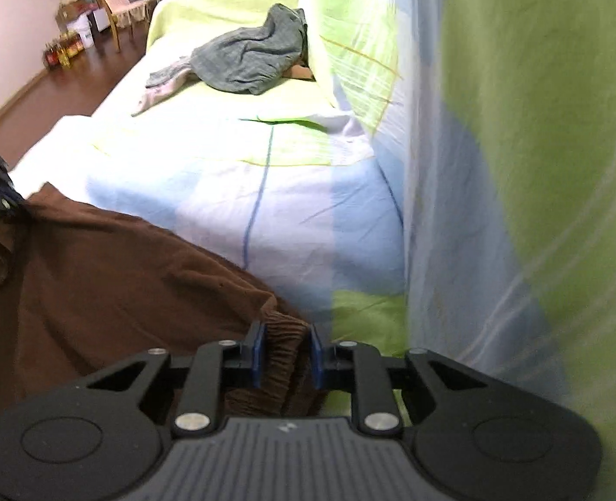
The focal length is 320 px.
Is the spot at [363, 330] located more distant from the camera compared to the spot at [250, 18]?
No
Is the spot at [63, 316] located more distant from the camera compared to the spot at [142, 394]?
Yes
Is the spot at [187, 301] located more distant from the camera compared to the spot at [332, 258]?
No
